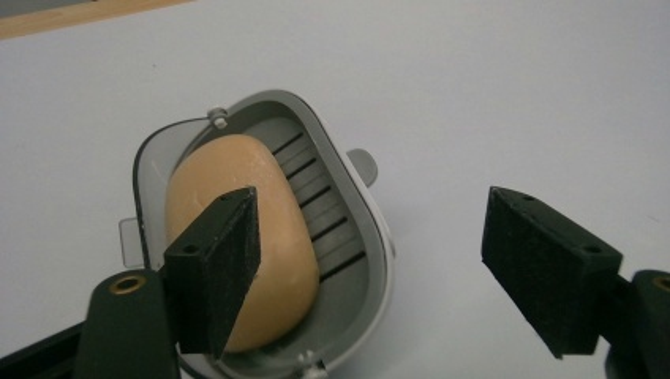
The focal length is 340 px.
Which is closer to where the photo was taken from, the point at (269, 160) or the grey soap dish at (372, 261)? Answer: grey soap dish at (372, 261)
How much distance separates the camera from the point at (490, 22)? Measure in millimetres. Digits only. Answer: 305
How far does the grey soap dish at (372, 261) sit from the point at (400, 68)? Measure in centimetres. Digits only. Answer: 18.3
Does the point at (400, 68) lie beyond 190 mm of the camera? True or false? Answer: True
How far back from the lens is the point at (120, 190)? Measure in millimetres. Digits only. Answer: 196
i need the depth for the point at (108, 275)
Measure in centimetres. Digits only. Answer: 16.9
